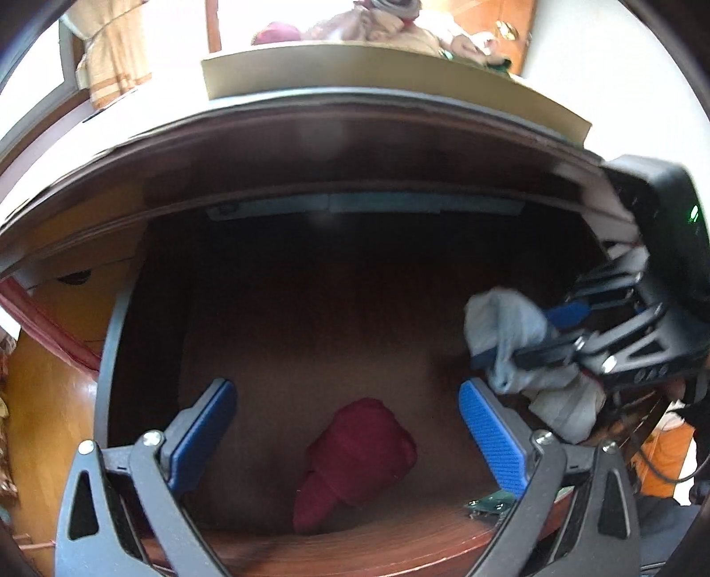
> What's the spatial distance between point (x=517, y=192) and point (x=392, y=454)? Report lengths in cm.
Approximately 20.6 cm
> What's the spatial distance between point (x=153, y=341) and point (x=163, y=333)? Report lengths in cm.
Approximately 1.9 cm
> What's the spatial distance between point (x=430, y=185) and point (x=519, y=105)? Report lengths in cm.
Approximately 10.5 cm
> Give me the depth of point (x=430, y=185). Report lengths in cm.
Approximately 16.3 cm
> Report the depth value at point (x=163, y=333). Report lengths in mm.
Approximately 174 mm
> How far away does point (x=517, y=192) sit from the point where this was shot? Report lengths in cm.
Approximately 16.7 cm
